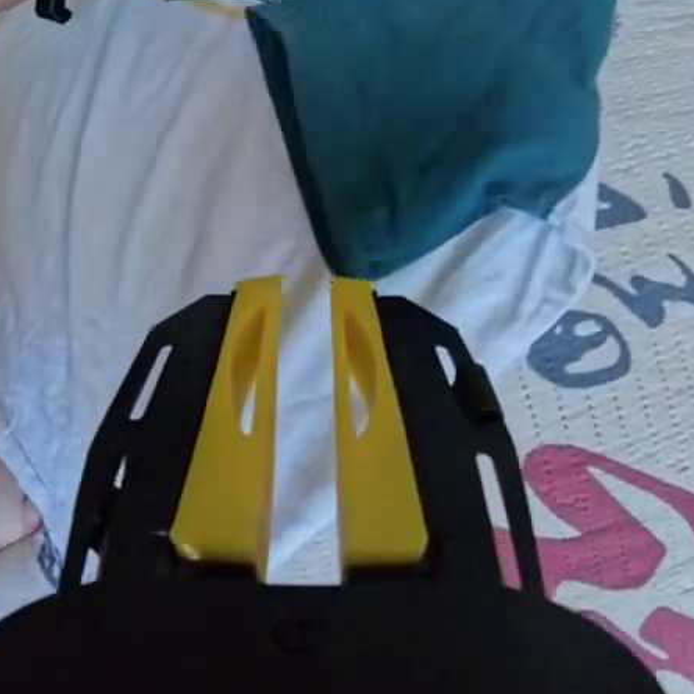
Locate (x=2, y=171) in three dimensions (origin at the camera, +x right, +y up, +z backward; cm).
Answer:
(-25.3, 12.4, -24.4)

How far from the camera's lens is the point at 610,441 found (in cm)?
16.5

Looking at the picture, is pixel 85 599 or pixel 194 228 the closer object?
pixel 85 599

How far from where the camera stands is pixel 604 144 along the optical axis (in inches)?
6.72

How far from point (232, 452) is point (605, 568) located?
0.178m

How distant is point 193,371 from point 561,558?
170 millimetres

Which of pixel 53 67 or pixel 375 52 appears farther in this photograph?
pixel 53 67

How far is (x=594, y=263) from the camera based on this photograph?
170 mm

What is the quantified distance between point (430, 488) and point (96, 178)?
0.252 metres

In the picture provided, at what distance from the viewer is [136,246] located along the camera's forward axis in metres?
0.211

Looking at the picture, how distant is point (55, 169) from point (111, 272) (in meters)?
0.097

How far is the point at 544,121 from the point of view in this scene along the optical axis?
0.548ft

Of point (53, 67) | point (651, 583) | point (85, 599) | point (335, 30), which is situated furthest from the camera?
point (53, 67)

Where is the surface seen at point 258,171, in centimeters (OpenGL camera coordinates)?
(-4.2, 8.5, -19.9)

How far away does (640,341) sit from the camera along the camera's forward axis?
165 millimetres

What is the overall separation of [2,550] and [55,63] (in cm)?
37.1

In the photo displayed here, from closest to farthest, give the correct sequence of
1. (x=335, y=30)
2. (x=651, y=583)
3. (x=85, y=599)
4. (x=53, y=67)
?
(x=85, y=599), (x=651, y=583), (x=335, y=30), (x=53, y=67)

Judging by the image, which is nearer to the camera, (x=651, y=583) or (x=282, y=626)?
(x=282, y=626)

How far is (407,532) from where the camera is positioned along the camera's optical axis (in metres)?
0.065

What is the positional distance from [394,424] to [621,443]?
0.453 ft

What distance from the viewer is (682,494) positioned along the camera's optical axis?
15.7 cm

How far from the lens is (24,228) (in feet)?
0.770

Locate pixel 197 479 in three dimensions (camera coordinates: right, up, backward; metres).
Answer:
(-0.024, -0.022, -0.069)
